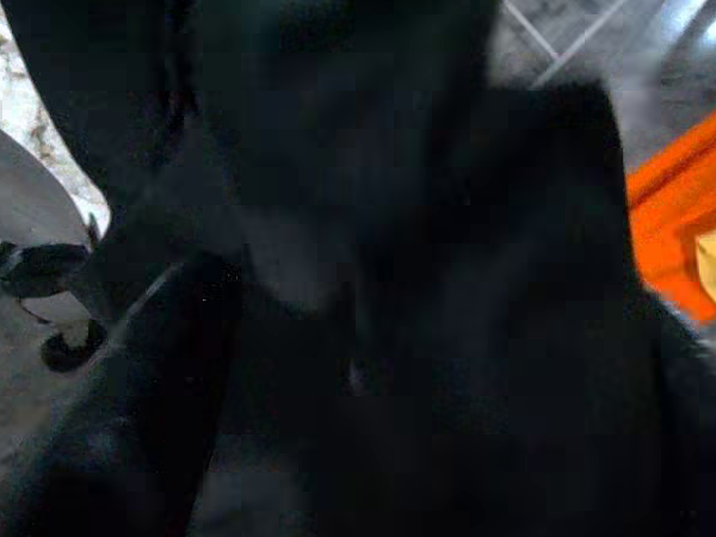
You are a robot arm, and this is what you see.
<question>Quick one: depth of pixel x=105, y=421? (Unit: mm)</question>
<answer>About 55 mm from the camera.</answer>
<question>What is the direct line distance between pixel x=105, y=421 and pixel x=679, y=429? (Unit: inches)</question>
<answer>About 2.8 in apart.</answer>
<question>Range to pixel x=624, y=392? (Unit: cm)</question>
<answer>It's roughly 6.3 cm from the lens.</answer>
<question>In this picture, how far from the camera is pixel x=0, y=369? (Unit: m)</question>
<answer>Depth: 0.700 m.</answer>
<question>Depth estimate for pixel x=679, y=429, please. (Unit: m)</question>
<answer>Looks like 0.062 m.</answer>
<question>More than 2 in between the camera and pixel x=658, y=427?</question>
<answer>Yes</answer>
